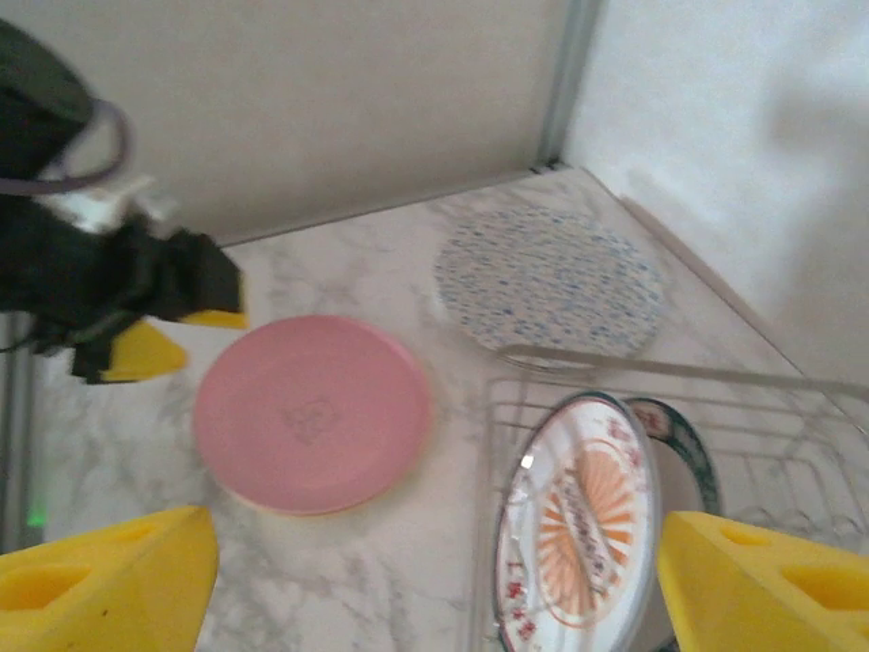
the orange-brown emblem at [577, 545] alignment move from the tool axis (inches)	right 3.4, then down 7.2
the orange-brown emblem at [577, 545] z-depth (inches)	12.8
